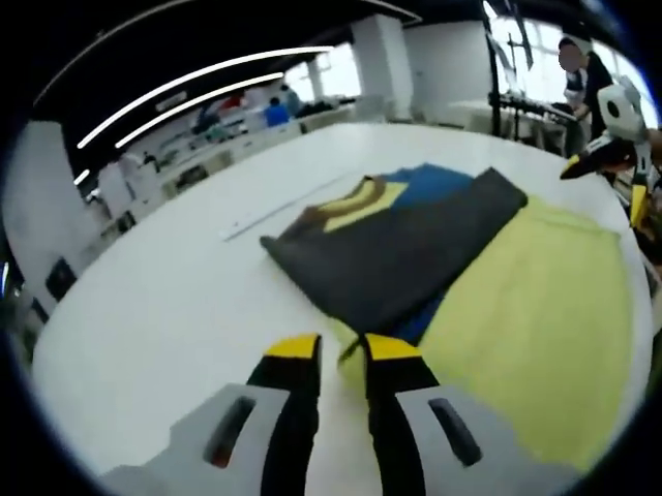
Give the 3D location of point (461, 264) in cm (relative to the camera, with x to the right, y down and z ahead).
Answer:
(10.7, 1.8, 17.1)

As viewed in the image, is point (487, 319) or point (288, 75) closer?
point (487, 319)

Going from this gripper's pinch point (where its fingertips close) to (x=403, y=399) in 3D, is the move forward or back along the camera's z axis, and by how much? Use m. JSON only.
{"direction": "back", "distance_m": 0.065}

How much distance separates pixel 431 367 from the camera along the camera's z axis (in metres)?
0.114

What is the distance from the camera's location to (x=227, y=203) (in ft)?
1.413

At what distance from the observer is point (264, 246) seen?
241mm

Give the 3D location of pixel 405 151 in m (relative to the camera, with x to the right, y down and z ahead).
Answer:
(0.152, -0.209, 0.457)

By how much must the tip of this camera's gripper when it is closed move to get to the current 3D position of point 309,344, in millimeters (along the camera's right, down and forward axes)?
(-11, -3, -30)

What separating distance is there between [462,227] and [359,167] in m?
0.261

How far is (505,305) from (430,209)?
0.479ft

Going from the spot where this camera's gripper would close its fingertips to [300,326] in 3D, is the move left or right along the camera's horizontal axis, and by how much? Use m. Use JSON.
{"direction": "left", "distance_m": 0.028}

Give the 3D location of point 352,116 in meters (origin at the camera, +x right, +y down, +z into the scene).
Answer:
(0.148, -1.469, 2.256)

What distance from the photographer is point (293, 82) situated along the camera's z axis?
15.524ft

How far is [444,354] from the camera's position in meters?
0.119

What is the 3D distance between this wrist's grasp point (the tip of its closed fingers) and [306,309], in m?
0.057

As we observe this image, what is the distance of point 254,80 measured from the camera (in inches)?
176.33

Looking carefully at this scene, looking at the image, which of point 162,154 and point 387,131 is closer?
point 387,131

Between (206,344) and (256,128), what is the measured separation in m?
2.869

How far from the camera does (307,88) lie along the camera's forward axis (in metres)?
4.734

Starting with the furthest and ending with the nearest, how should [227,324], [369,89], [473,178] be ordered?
[369,89]
[473,178]
[227,324]

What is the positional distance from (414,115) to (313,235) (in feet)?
12.566

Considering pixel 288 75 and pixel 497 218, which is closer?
pixel 497 218

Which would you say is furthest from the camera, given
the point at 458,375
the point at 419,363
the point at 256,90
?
the point at 256,90

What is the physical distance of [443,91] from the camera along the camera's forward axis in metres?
3.105

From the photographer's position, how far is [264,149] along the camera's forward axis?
1.999m

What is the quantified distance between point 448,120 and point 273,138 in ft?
10.533

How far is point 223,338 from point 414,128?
0.788 m
